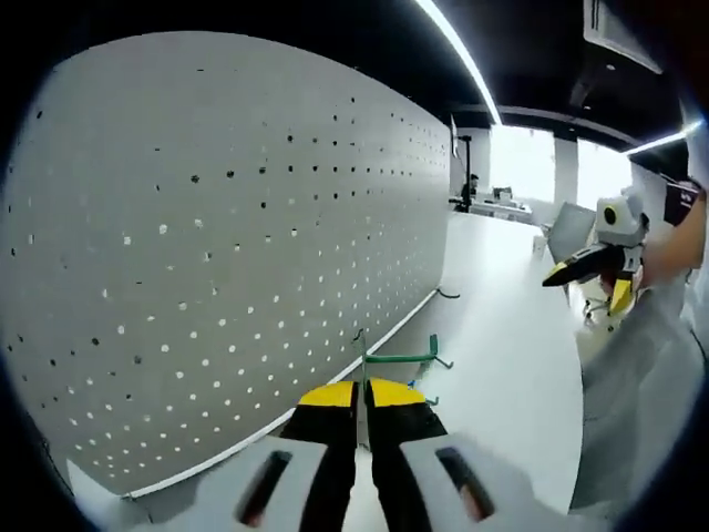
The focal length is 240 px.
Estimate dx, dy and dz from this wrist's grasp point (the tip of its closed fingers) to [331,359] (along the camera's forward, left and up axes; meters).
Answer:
(0.147, 0.029, -0.058)

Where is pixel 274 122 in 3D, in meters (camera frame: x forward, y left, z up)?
(0.143, 0.063, 0.112)

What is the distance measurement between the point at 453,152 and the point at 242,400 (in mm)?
2191

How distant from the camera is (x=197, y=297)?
134mm

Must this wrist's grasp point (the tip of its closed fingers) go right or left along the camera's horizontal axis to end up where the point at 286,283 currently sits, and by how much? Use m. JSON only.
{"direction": "left", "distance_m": 0.059}

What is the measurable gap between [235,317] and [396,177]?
25.0cm

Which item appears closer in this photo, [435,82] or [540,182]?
[435,82]

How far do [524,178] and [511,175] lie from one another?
330 millimetres

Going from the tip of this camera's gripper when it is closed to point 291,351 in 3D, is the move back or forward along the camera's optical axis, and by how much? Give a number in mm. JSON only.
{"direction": "forward", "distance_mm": 93}

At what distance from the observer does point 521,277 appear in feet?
1.910

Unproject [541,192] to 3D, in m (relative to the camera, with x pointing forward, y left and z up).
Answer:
(3.729, -4.000, 1.713)

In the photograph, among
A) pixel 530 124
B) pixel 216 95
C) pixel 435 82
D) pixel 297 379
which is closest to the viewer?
pixel 216 95

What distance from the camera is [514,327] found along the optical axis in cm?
37.4

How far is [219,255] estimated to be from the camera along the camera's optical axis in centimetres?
14.2

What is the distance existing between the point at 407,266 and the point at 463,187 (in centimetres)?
205.1

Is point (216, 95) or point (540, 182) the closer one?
point (216, 95)

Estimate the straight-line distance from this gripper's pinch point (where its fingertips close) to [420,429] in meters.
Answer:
0.069

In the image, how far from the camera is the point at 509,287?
1.741 feet

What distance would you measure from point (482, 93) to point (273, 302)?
13.957 feet

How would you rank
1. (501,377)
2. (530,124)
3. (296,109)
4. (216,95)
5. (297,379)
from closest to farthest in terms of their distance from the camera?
(216,95), (296,109), (297,379), (501,377), (530,124)

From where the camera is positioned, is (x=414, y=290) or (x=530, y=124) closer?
(x=414, y=290)

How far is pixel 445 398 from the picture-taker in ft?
0.830

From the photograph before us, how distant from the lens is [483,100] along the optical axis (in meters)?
3.186

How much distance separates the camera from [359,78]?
0.624 feet

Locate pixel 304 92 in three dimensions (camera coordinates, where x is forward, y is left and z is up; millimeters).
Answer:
(152, 45, 150)

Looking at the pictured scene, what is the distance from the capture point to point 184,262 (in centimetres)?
12.2

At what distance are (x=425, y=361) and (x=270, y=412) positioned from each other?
0.741 feet
